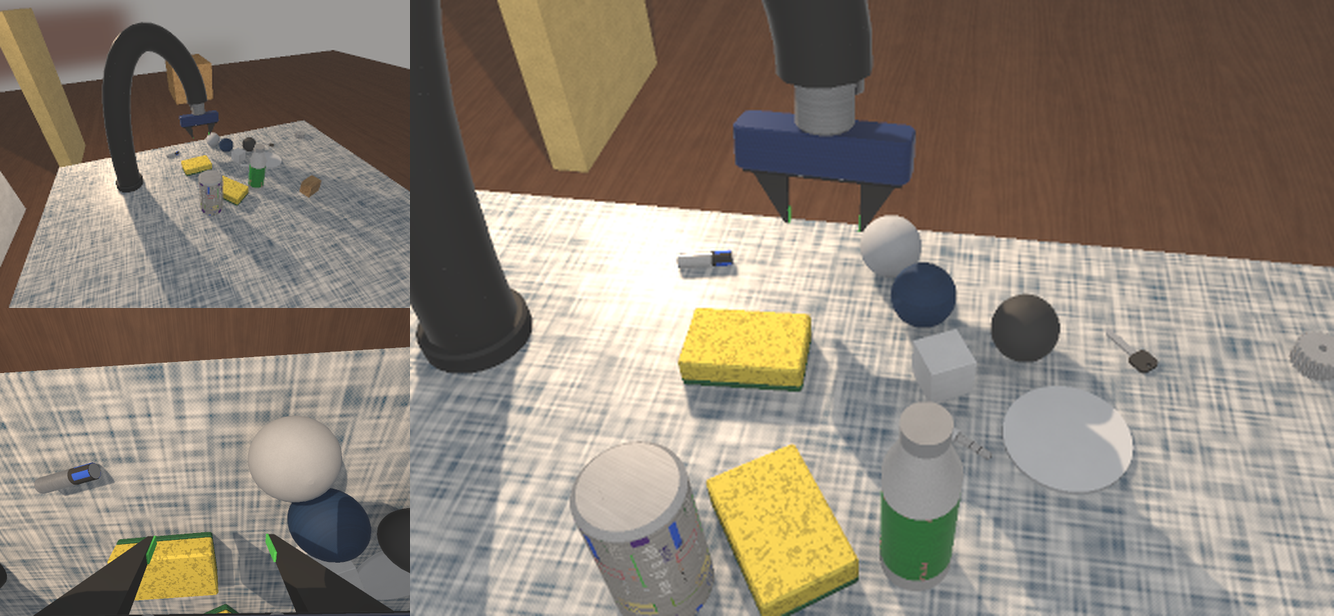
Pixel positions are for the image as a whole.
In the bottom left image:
Need to know how much deeper the sponge seen at 176,566 is than the battery seen at 67,478. In inches, please. Roughly is fine. Reply in plain English.
=> 1 inch, approximately.
Which is further into the scene, the ball seen at 295,459 or the coaster seen at 388,579? Reply in plain English.
=> I'd go with the coaster.
How far into the scene is the spot at 29,546, counting from the camera, in inches? Roughly is fine. Reply in plain English.
=> Roughly 8 inches.
Along the viewing direction, how far away is the spot at 23,385, in inches? Roughly is fine. Reply in plain English.
=> Estimated at 5 inches.
At what distance from the camera does the spot at 20,573 appear, in inches? Roughly is fine. Reply in plain English.
=> 9 inches.
Can you tell how far the spot at 208,407 is from the camera, in inches? Roughly is fine. Reply in plain English.
=> About 6 inches from the camera.
Depth estimate for the spot at 27,407, please. In inches, please. Roughly is fine. Reply in plain English.
=> The depth is 6 inches.
